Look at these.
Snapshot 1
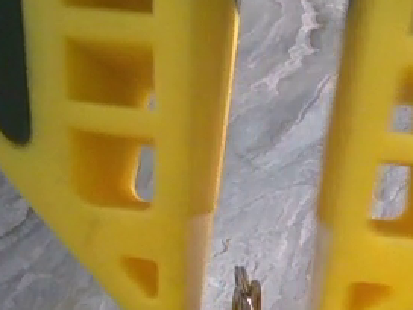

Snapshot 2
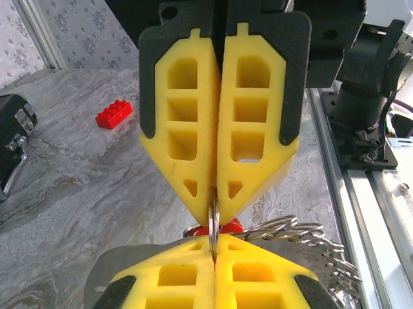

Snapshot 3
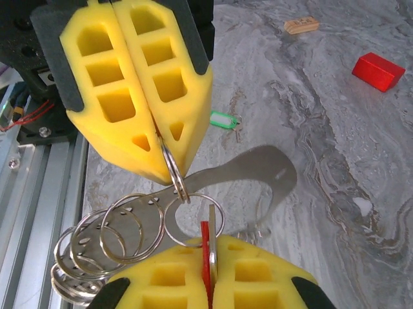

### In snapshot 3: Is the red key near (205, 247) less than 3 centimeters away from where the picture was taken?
no

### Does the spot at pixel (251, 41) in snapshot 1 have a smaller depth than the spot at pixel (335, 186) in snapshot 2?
no

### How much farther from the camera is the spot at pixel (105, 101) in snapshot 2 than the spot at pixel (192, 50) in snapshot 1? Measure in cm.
46.2 centimeters

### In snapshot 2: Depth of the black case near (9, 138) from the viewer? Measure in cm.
37.3 centimeters

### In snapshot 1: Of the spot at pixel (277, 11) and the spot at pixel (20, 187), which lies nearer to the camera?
the spot at pixel (20, 187)

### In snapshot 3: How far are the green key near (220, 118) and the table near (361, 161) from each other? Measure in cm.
18.1 centimeters

